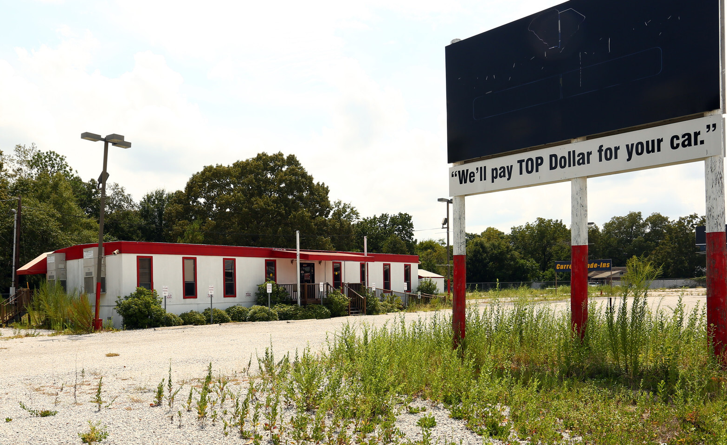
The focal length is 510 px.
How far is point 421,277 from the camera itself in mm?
40474

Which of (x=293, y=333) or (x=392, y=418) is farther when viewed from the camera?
(x=293, y=333)

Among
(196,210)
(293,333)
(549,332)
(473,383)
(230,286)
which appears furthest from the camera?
(196,210)

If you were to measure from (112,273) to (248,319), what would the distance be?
235 inches

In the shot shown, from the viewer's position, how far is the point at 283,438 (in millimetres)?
4987

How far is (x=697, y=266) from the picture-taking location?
6771 cm

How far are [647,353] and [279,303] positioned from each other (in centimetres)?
1948

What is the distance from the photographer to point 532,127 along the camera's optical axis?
8.31 m

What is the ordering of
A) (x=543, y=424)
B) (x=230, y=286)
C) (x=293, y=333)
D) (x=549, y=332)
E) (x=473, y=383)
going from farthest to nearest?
(x=230, y=286) → (x=293, y=333) → (x=549, y=332) → (x=473, y=383) → (x=543, y=424)

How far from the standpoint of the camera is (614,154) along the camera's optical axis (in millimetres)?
7452

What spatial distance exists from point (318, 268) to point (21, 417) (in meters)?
23.2

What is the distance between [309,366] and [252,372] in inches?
80.9

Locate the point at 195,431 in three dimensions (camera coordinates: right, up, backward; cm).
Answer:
(-177, -219, -525)

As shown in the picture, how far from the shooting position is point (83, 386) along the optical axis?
764 cm

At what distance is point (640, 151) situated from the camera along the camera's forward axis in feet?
23.6

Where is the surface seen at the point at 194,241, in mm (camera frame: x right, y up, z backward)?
(-14778, -1656, -43977)

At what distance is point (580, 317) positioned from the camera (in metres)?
7.75

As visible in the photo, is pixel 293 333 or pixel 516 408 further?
pixel 293 333

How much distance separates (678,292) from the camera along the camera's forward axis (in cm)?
4403

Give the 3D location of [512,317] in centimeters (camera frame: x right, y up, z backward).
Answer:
(253, -162, -892)

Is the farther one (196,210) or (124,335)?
(196,210)

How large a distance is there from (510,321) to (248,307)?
1770 cm

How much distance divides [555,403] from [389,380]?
1.87 meters
